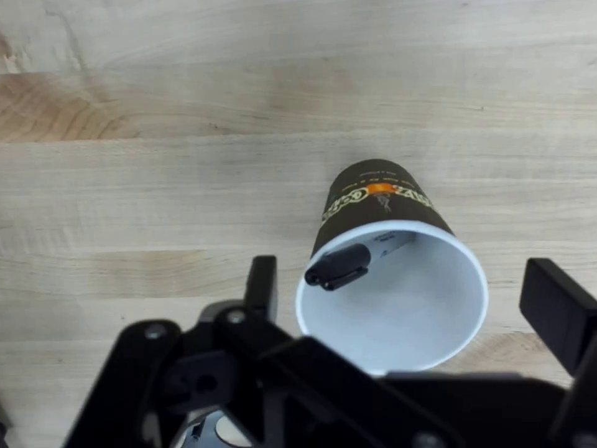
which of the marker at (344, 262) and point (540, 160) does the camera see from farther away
point (540, 160)
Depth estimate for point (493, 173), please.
28.6 centimetres
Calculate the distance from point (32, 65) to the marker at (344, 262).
22.2 centimetres
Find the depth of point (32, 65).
27.5 centimetres
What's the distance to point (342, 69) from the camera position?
26.2 centimetres
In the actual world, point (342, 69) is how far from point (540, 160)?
13.6 centimetres
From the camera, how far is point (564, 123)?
26.7 centimetres
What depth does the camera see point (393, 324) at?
24.1 centimetres
